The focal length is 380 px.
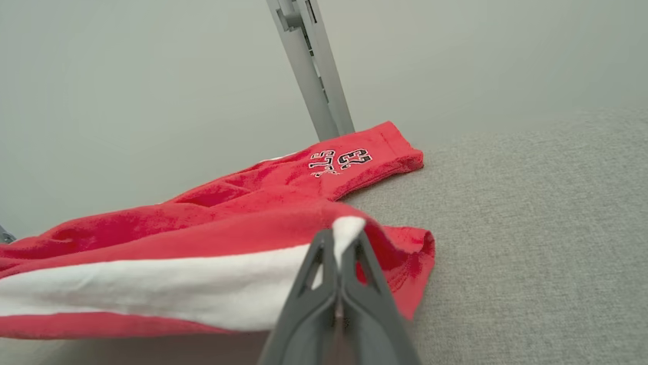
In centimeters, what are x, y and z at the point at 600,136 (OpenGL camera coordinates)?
(21.5, 3.6, -29.3)

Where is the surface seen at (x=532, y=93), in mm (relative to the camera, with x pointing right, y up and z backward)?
(336, 142, -614)

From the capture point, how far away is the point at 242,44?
67.6 cm

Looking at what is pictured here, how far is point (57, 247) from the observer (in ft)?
0.829

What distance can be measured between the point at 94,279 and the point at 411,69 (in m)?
0.567

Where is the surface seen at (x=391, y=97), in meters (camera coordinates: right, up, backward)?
(0.118, 0.144, -0.663)

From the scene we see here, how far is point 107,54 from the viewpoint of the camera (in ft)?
2.391

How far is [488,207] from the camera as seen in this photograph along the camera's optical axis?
25.7cm

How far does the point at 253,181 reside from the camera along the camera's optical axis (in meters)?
0.364

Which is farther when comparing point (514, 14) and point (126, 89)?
point (126, 89)

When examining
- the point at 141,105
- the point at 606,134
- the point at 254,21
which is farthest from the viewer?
the point at 141,105

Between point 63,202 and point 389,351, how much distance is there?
3.676ft

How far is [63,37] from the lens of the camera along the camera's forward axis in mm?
725

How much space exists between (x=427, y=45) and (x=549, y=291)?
50.2 centimetres

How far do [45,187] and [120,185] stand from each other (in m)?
0.218

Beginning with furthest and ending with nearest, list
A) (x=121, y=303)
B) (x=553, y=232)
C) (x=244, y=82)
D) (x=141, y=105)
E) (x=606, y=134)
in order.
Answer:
(x=141, y=105) → (x=244, y=82) → (x=606, y=134) → (x=553, y=232) → (x=121, y=303)

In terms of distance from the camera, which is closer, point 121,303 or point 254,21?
point 121,303

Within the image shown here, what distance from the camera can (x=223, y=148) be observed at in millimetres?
794

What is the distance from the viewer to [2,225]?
3.437 feet

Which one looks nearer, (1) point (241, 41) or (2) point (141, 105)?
(1) point (241, 41)

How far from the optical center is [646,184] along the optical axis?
0.228 meters

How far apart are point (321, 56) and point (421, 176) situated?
40.1 centimetres

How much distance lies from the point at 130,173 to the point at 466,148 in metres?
0.776
